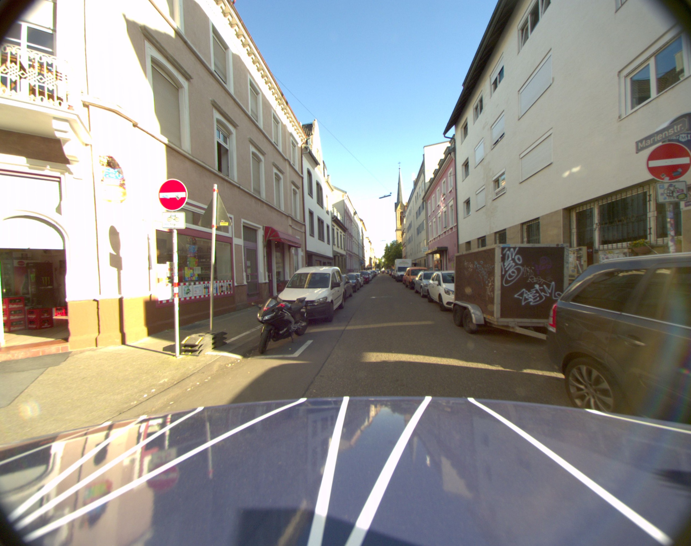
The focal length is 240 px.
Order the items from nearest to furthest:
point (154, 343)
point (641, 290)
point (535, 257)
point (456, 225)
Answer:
1. point (641, 290)
2. point (535, 257)
3. point (154, 343)
4. point (456, 225)

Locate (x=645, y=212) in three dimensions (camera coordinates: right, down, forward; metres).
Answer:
(13.07, -2.77, 10.62)

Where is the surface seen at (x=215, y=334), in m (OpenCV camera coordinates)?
(-3.85, 1.71, 7.09)

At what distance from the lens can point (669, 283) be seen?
1938 millimetres

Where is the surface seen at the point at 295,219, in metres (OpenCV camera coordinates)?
(-3.61, -3.95, 16.99)

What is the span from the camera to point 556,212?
334 inches

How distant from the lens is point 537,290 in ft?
15.6

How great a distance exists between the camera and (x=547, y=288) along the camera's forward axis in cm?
473

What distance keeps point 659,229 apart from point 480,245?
1001 centimetres

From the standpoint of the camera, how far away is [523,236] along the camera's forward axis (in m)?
10.7

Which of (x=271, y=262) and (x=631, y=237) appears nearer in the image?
(x=631, y=237)

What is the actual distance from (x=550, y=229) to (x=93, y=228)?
1321cm

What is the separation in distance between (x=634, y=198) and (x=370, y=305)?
9382mm

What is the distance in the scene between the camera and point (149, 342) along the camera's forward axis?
19.3 ft

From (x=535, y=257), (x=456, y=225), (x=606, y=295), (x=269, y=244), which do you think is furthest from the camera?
(x=456, y=225)

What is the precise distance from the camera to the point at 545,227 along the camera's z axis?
29.8 feet

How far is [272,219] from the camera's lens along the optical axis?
13.0 meters

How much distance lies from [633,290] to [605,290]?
9.8 inches

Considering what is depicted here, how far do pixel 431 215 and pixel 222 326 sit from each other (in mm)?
27967

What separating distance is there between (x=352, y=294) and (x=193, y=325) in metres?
9.72

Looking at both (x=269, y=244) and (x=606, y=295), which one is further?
(x=269, y=244)

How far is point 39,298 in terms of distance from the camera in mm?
8231

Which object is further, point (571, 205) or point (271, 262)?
point (271, 262)
